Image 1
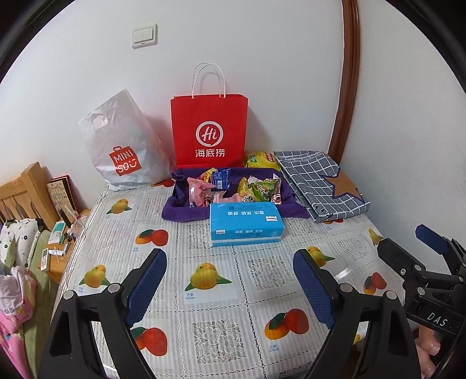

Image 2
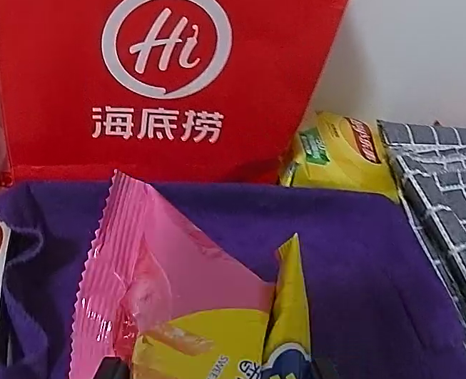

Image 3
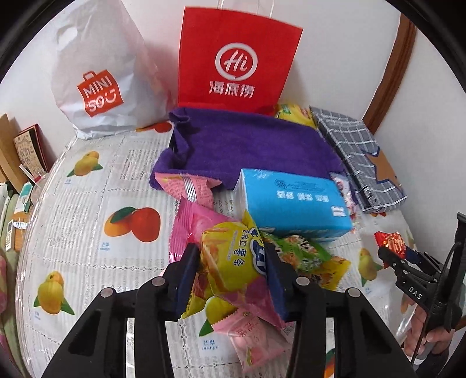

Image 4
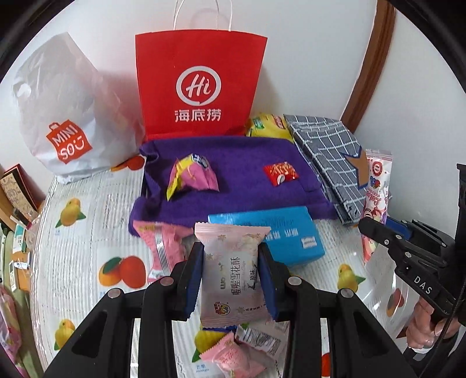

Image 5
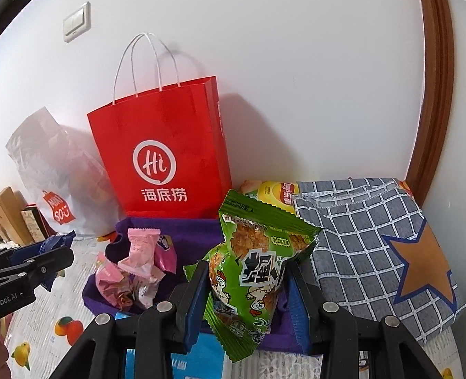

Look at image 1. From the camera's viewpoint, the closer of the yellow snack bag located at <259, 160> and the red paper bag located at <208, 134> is the red paper bag.
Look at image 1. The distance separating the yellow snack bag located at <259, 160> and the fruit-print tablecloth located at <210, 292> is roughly 48.2 centimeters.
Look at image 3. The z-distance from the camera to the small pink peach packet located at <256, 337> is 13.6 centimeters.
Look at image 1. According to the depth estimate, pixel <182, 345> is 21.1 centimeters from the camera.
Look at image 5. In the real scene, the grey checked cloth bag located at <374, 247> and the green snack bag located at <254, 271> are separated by 30.6 centimeters, point to point.
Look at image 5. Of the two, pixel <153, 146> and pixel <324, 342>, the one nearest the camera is pixel <324, 342>.
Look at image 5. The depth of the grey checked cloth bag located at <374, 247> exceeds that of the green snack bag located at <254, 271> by 19.9 centimeters.
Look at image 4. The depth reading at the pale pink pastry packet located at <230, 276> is 10.2 centimeters.
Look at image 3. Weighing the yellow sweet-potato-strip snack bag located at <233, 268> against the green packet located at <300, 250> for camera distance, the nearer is the yellow sweet-potato-strip snack bag.
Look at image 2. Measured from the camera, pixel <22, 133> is 29.1 centimeters away.
